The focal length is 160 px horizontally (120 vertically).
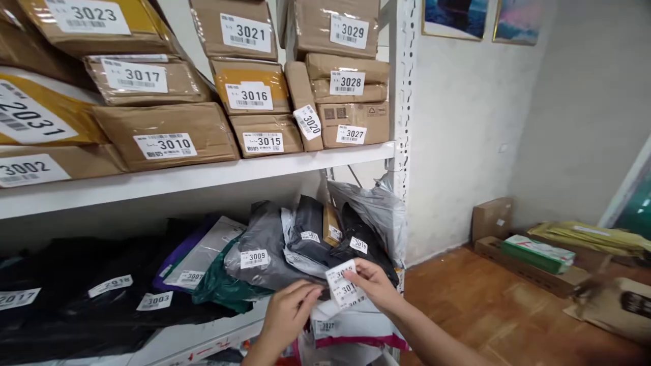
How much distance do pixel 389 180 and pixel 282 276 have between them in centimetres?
40.8

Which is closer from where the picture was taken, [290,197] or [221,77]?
[221,77]

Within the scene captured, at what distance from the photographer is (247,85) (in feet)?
0.74

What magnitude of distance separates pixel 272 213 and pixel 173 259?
1.008 feet

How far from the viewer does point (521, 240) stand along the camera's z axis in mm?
1530

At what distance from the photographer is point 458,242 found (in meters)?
1.95

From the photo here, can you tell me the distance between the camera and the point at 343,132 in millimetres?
293

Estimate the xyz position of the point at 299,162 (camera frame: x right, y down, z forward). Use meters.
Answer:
(-0.045, -0.049, 0.303)

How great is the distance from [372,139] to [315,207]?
45.2cm

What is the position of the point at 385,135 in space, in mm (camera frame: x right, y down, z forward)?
(129, -126, 326)

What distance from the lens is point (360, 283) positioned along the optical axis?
280 mm

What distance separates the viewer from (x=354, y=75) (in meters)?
0.26

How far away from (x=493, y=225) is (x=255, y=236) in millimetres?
2844

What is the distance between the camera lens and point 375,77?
0.866 feet

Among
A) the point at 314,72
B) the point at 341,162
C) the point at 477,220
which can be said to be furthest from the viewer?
the point at 477,220

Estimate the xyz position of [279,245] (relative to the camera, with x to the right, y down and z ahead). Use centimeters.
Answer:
(-11.9, 22.8, 42.9)

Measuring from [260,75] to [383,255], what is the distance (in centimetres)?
70.1

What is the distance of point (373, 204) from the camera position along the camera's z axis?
0.51 meters

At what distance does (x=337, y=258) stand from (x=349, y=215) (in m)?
0.22

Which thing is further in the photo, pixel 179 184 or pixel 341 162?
pixel 341 162

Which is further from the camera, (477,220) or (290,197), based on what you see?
(477,220)

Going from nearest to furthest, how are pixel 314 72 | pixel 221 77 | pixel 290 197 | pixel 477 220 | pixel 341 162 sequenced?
pixel 221 77 < pixel 314 72 < pixel 341 162 < pixel 290 197 < pixel 477 220

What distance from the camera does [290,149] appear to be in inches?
10.94
